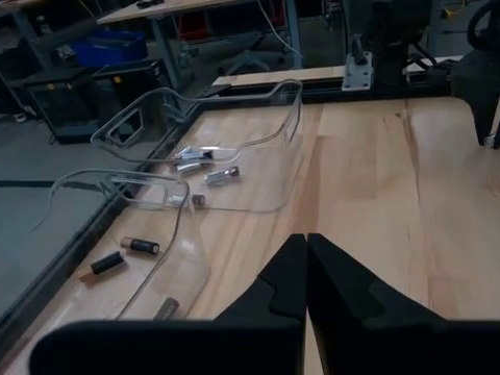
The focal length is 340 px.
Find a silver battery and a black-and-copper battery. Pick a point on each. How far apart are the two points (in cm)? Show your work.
Silver battery: at (220, 177), depth ≈ 48.1 cm
Black-and-copper battery: at (114, 259), depth ≈ 38.1 cm
Offset in the image plane ≈ 14.4 cm
Depth offset = 48.1 - 38.1 = 10.0 cm
Total distance = √(offset in the image plane² + depth offset²) = √(14.4² + 10.0²) = 17.5 cm
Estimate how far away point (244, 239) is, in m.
0.387
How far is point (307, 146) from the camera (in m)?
0.521
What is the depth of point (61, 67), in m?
2.974
